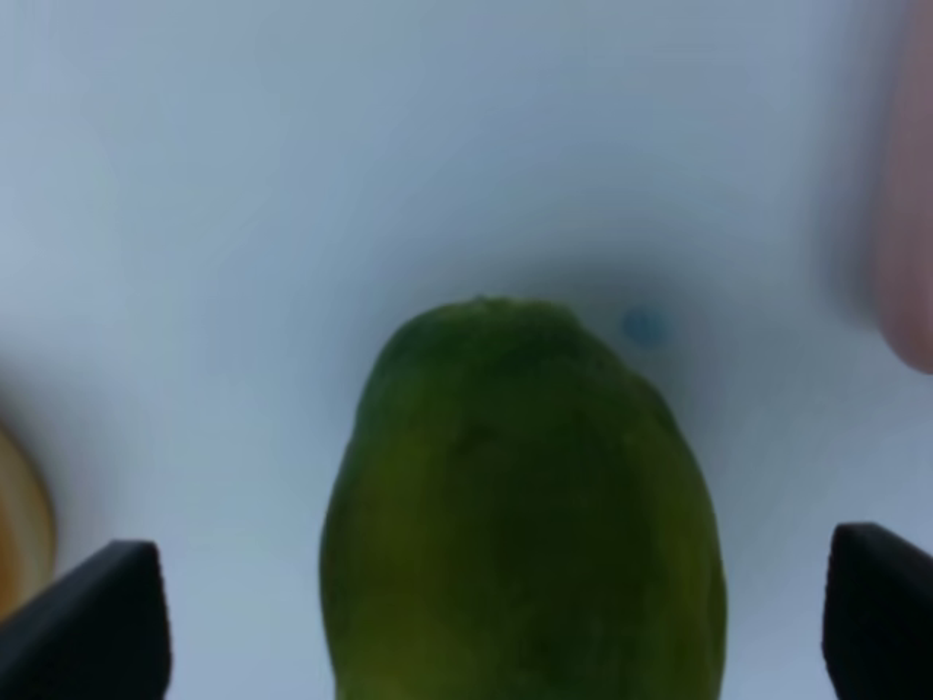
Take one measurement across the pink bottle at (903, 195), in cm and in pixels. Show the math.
True size ≈ 5.2 cm
Edge pixels: (903, 56), (903, 359)
Apparent size = 359 - 56 = 303 px
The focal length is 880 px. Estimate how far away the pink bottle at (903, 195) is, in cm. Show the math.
Distance from the camera = focal length · true size / apparent size = 880 · 5.2 / 303 = 15.1 cm
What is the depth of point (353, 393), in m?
0.169
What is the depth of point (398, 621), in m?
0.115
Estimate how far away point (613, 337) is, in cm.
16.3
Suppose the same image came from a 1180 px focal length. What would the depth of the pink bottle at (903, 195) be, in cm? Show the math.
Distance from the camera = focal length · true size / apparent size = 1180 · 5.2 / 303 = 20.3 cm
